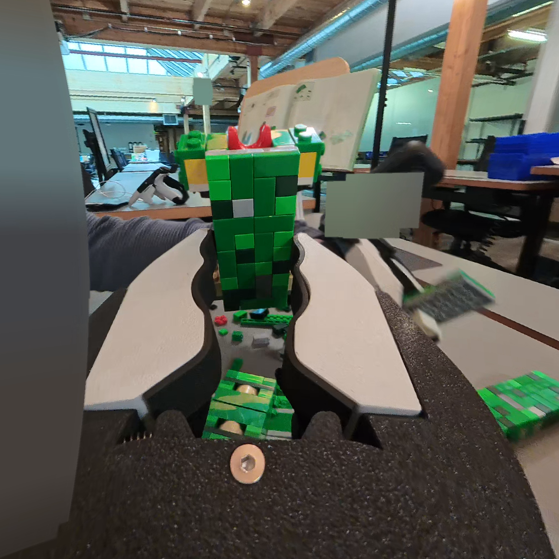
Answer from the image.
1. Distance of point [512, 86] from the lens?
144.4 in
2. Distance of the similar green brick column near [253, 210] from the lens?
4.3 in
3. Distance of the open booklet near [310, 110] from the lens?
23.6 in
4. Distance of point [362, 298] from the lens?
3.7 in
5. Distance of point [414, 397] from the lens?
2.7 in
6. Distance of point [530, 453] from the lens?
9.1 in
